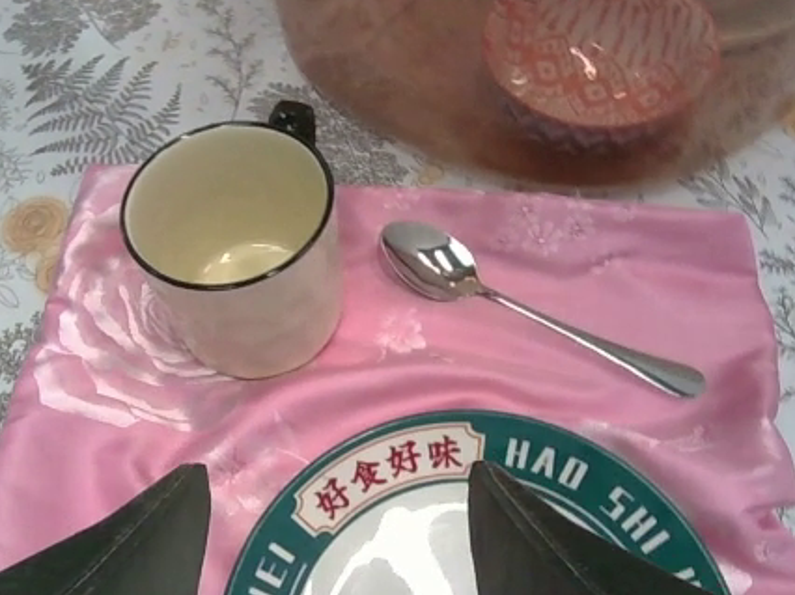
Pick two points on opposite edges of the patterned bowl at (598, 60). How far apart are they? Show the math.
Actual span: about 10.6 cm
Edge pixels: (483, 51), (714, 74)
Apparent span = sqrt((714 - 483)^2 + (74 - 51)^2) = 232 px
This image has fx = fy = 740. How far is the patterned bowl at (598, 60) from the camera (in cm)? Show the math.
Distance = focal length * actual span / apparent span = 740 * 10.6 / 232 = 33.8 cm
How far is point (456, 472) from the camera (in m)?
0.32
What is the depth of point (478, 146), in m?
0.39
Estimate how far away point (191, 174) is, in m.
0.33
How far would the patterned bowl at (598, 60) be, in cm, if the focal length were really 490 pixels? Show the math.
Distance = focal length * actual span / apparent span = 490 * 10.6 / 232 = 22.4 cm
